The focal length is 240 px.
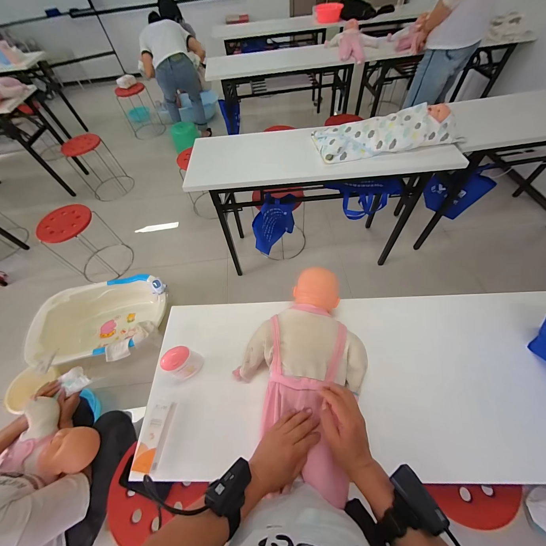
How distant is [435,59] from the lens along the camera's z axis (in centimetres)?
146.8

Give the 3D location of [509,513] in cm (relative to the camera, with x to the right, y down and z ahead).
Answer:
(62.7, 63.8, 63.2)

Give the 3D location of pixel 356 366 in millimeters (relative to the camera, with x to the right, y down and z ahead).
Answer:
(183, 207, 525)

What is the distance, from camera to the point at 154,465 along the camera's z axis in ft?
1.62

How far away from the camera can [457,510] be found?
65.2cm

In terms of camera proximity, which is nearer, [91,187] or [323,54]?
[323,54]

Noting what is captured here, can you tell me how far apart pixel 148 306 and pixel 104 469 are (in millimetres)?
873

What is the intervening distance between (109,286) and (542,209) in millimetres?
2921

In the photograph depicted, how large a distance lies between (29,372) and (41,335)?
0.20 metres

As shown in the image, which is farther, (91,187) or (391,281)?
(91,187)

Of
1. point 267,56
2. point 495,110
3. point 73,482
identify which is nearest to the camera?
point 73,482

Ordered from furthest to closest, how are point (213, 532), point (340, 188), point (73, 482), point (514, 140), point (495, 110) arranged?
point (495, 110) → point (514, 140) → point (340, 188) → point (73, 482) → point (213, 532)

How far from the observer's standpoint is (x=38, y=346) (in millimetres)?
1239

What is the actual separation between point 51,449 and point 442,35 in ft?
8.57

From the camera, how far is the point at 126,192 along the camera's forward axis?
2.19 m

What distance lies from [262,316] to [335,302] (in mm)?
202

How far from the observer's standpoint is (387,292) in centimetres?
146.9

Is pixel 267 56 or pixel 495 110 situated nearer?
pixel 495 110

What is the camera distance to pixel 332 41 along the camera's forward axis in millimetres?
1736

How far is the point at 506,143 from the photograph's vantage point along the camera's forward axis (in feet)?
4.51

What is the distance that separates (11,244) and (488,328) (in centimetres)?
291.4

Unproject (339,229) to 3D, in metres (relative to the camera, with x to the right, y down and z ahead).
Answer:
(0.487, -0.321, 1.751)

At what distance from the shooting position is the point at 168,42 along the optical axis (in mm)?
1869
